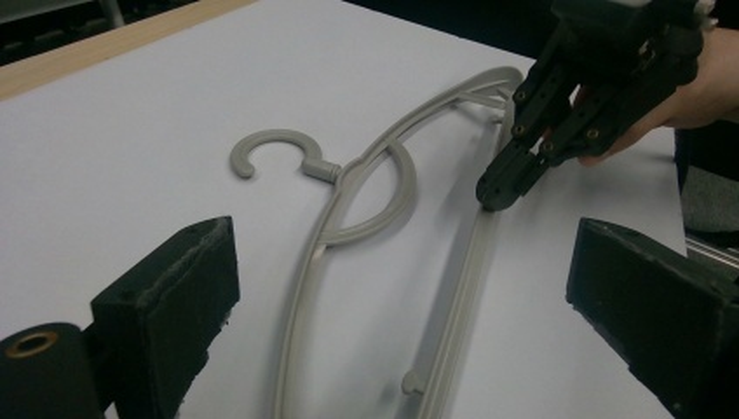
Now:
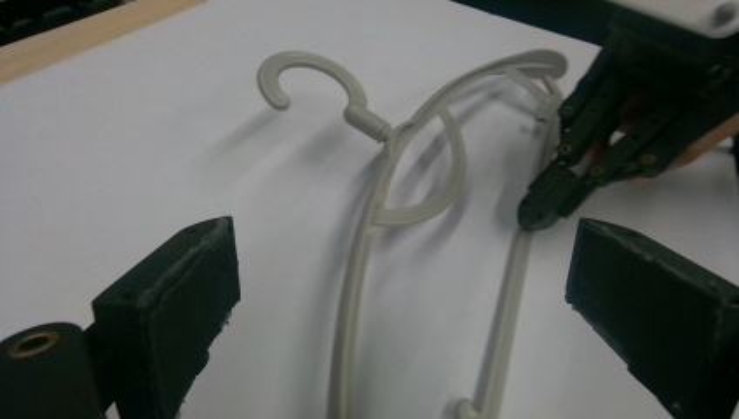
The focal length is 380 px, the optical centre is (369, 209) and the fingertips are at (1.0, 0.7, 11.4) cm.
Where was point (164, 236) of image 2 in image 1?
[161, 239]
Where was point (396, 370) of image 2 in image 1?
[339, 360]
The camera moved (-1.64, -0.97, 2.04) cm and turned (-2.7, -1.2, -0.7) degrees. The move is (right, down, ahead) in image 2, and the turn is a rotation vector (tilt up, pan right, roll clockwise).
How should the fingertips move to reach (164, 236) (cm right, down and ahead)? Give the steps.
Same point in image 1: (161, 239)
Lens distortion: small
With the camera's turn undone = (161, 239) rotated by (2.7, 1.2, 0.7) degrees = (171, 218)
Parallax in y = 218 - 236 = -18 px
Pixels from centre = 218 - 209 = 9 px
Depth = (focal length * move down - pixels from centre * move ahead) / parallax = (380 * (-0.97) - 9 * 2.04) / (-18) = (-368.6 - 18.36) / (-18) = -386.96 / (-18) = 21.5 cm
Right of the camera = (x - centre x) * depth / focal length = (164 - 369) * 21.5 / 380 = -11.6 cm
Down from the camera = (y - centre y) * depth / focal length = (236 - 209) * 21.5 / 380 = 1.5 cm
From the fingertips = (right, down, depth) - fingertips = (-11.6, 1.5, 21.5) - (1.0, 0.7, 11.4) = (-12.6, 0.8, 10.1) cm
Would closing now pinch that exact spot? no
